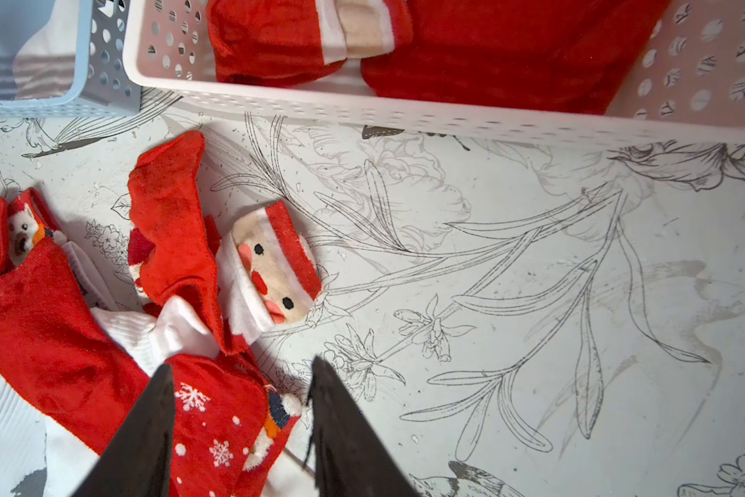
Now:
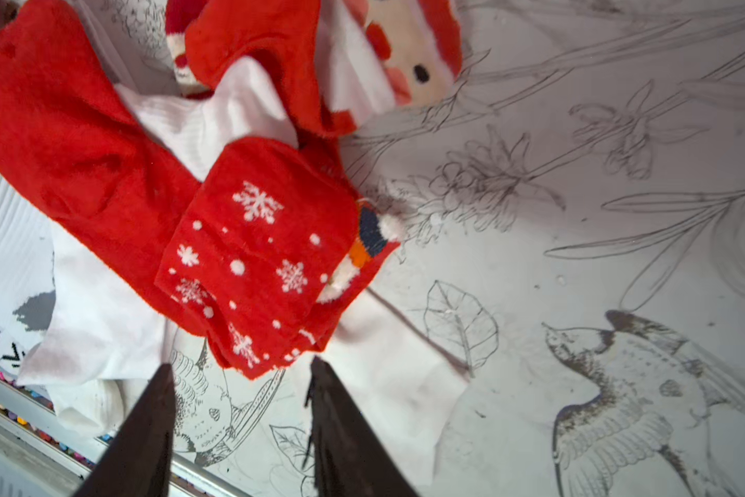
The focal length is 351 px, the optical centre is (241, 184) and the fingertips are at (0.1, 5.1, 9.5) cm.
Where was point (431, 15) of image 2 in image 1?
[292, 260]
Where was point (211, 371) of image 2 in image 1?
out of view
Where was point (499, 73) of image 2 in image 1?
[347, 288]
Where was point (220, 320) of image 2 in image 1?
[173, 491]
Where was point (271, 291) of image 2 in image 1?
[206, 466]
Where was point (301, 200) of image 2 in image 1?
[222, 391]
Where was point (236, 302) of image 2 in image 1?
[181, 478]
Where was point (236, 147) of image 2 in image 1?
[172, 361]
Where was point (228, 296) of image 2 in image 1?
[175, 474]
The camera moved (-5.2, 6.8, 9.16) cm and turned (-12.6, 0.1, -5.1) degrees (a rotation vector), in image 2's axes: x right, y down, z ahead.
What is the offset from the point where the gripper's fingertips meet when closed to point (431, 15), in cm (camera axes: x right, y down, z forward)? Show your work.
In image 1: (292, 260)
Lens distortion: small, but non-square pixels can throw off triangulation
Depth by eye ≈ 15.6 cm
Right of the camera ≈ 8.5 cm
Down from the camera ≈ -7.0 cm
Offset = (right, down, depth) - fingertips = (8.5, -7.0, 15.6) - (0.1, 5.1, 9.5) = (8.4, -12.1, 6.1) cm
Between the fingers? no
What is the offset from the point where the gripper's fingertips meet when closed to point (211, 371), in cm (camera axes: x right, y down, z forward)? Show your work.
In image 1: out of view, so can't triangulate
Depth by eye ≈ 23.4 cm
Right of the camera ≈ -2.0 cm
Down from the camera ≈ 11.6 cm
Offset = (right, down, depth) - fingertips = (-2.0, 11.6, 23.4) - (0.1, 5.1, 9.5) = (-2.1, 6.5, 13.9) cm
Between the fingers? no
